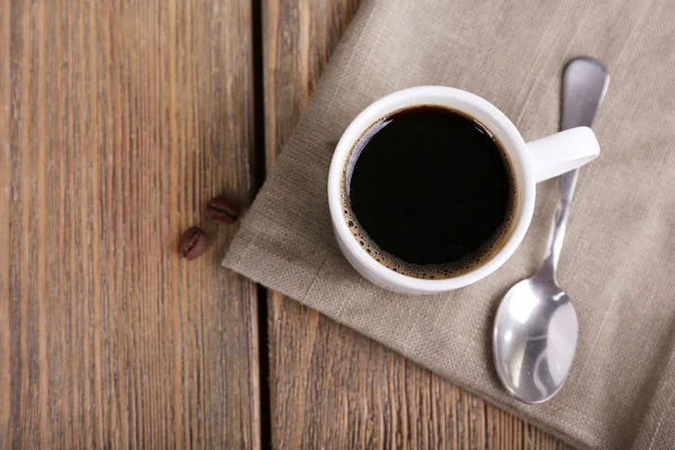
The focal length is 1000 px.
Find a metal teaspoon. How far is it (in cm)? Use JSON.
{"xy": [540, 297], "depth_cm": 39.0}
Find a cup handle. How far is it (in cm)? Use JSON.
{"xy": [563, 152], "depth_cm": 34.6}
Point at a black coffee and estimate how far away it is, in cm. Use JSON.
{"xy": [429, 191], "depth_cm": 36.9}
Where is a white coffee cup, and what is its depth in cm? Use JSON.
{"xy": [518, 151], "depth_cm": 35.0}
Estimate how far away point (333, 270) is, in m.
0.391
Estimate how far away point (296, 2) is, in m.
0.414
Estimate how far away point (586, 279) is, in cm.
39.2
